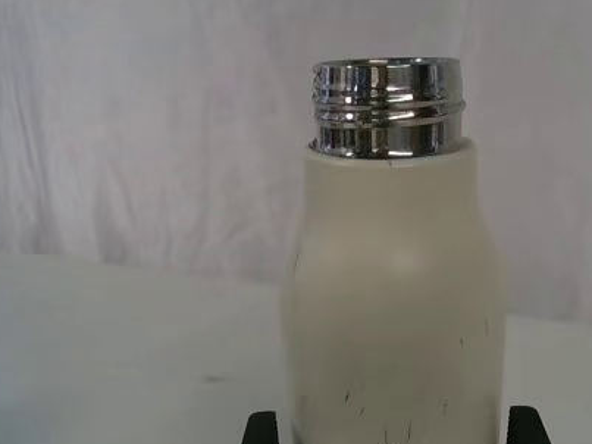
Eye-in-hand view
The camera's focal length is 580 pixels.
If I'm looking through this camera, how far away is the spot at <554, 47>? 0.458 metres
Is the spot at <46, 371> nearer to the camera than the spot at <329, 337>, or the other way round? the spot at <329, 337>
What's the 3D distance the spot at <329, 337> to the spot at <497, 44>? 0.414 metres
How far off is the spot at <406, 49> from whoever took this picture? 0.514 metres
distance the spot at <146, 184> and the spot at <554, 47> 0.462 metres
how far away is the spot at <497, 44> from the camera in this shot 0.478 metres
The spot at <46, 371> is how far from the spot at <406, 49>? 0.399 metres
